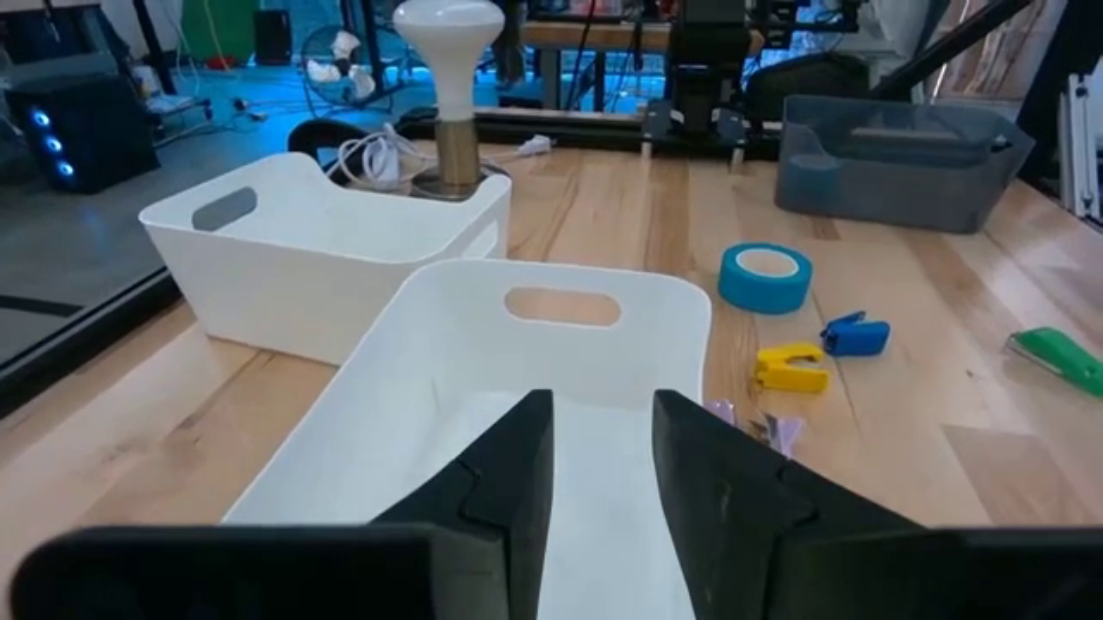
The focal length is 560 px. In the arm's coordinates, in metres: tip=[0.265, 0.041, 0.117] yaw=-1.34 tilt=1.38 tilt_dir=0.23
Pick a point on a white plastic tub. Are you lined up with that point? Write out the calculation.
White plastic tub: pixel (293, 250)
Going straight down, the gripper lands: below the image
Gap right in the image: about -0.143 m
Gap up in the image: about 0.176 m
Image right, in the arm's axes = (cos(yaw), sin(yaw)) = (cos(-1.34), sin(-1.34)) = (0.229, -0.973)
Image up, in the arm's axes = (-sin(yaw), cos(yaw)) = (0.973, 0.229)
Move = gap right * image right + gap up * image up = -0.143 * (0.229, -0.973) + 0.176 * (0.973, 0.229) = (0.139, 0.179) m
Target = tip + move = (0.265, 0.041) + (0.139, 0.179) = (0.404, 0.220) m
Length of the move = sqrt(0.139^2 + 0.179^2) = 0.227 m
Lined up (within 0.02 m)? 0.227 >= 0.02, so no
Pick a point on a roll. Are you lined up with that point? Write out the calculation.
Roll: pixel (764, 286)
Going straight down, the gripper lands: below the image
Gap right in the image: about 0.131 m
Gap up in the image: about 0.251 m
Image right, in the arm's axes = (cos(yaw), sin(yaw)) = (cos(-1.34), sin(-1.34)) = (0.229, -0.973)
Image up, in the arm's axes = (-sin(yaw), cos(yaw)) = (0.973, 0.229)
Move = gap right * image right + gap up * image up = 0.131 * (0.229, -0.973) + 0.251 * (0.973, 0.229) = (0.274, -0.070) m
Target = tip + move = (0.265, 0.041) + (0.274, -0.070) = (0.539, -0.029) m
Length of the move = sqrt(0.274^2 + (-0.070)^2) = 0.283 m
Lined up (within 0.02 m)? 0.283 >= 0.02, so no
